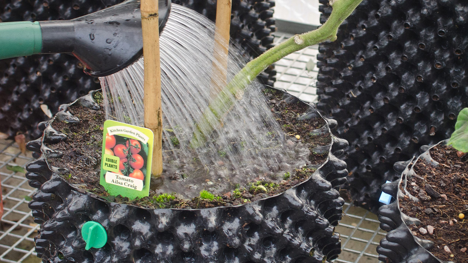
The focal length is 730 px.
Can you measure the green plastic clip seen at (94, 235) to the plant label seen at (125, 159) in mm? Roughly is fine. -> 76 millimetres.
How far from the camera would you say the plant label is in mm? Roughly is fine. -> 681 millimetres.
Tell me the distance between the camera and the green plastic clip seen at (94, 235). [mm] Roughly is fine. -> 675 millimetres.
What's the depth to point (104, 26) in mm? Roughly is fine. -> 666 millimetres.
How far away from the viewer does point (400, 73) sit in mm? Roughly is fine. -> 893 millimetres.
